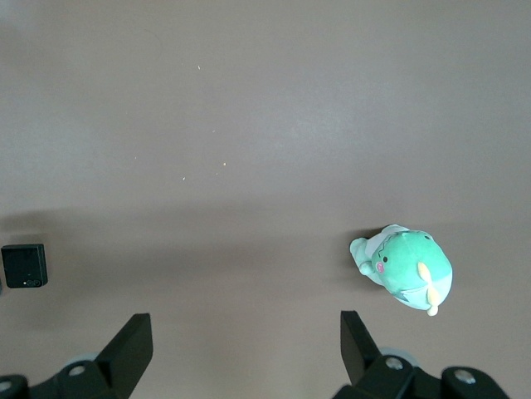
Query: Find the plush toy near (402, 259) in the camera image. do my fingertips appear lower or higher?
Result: lower
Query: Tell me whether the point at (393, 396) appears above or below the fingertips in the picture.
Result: below
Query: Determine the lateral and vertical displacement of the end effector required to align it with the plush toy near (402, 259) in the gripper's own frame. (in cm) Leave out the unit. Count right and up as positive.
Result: +20.0, -5.3
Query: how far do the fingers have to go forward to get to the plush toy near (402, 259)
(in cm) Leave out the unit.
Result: 27.0
